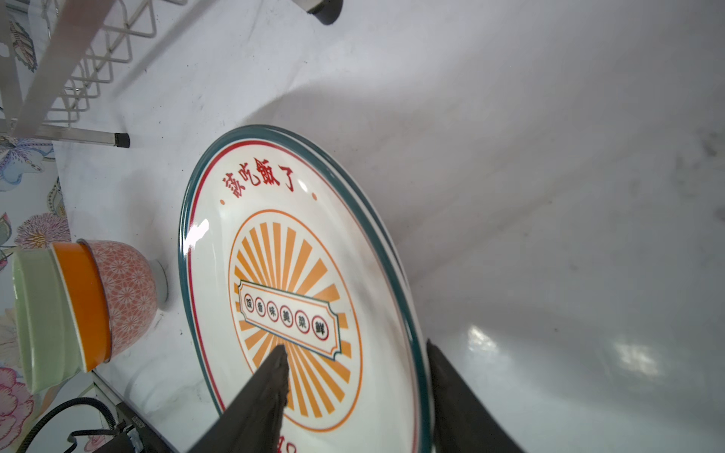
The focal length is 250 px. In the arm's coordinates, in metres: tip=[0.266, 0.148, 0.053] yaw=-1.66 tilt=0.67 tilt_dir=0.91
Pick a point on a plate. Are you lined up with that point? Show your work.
Plate: at (290, 269)
Spot straight below the gripper: (374, 333)
Gap right in the picture ≈ -0.057 m
Gap up in the picture ≈ 0.014 m
Picture right, in the arm's axes = (cos(yaw), sin(yaw)) = (cos(-1.66), sin(-1.66)) = (-0.089, -0.996)
Picture up, in the arm's axes = (-sin(yaw), cos(yaw)) = (0.996, -0.089)
Move = gap right × picture right + gap up × picture up = -0.057 × (-0.089, -0.996) + 0.014 × (0.996, -0.089) = (0.019, 0.056) m
Target = tip + move = (0.266, 0.148) + (0.019, 0.056) = (0.285, 0.204) m
Length of the move = √(0.019² + 0.056²) = 0.059 m
Lined up (within 0.02 m)? 0.059 ≥ 0.02, so no
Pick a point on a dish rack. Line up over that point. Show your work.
Dish rack: at (87, 43)
Spot straight below the gripper: (374, 333)
Gap right in the picture ≈ -0.132 m
Gap up in the picture ≈ 0.124 m
Picture right, in the arm's axes = (cos(yaw), sin(yaw)) = (cos(-1.66), sin(-1.66)) = (-0.089, -0.996)
Picture up, in the arm's axes = (-sin(yaw), cos(yaw)) = (0.996, -0.089)
Move = gap right × picture right + gap up × picture up = -0.132 × (-0.089, -0.996) + 0.124 × (0.996, -0.089) = (0.135, 0.120) m
Target = tip + move = (0.266, 0.148) + (0.135, 0.120) = (0.401, 0.268) m
Length of the move = √(0.135² + 0.120²) = 0.181 m
Already lined up (within 0.02 m)? 0.181 ≥ 0.02, so no
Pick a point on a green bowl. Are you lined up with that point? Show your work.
Green bowl: at (51, 362)
Spot straight below the gripper: (374, 333)
Gap right in the picture ≈ -0.247 m
Gap up in the picture ≈ -0.070 m
Picture right, in the arm's axes = (cos(yaw), sin(yaw)) = (cos(-1.66), sin(-1.66)) = (-0.089, -0.996)
Picture up, in the arm's axes = (-sin(yaw), cos(yaw)) = (0.996, -0.089)
Move = gap right × picture right + gap up × picture up = -0.247 × (-0.089, -0.996) + (-0.070) × (0.996, -0.089) = (-0.048, 0.252) m
Target = tip + move = (0.266, 0.148) + (-0.048, 0.252) = (0.218, 0.400) m
Length of the move = √((-0.048)² + 0.252²) = 0.257 m
Lined up (within 0.02 m)? 0.257 ≥ 0.02, so no
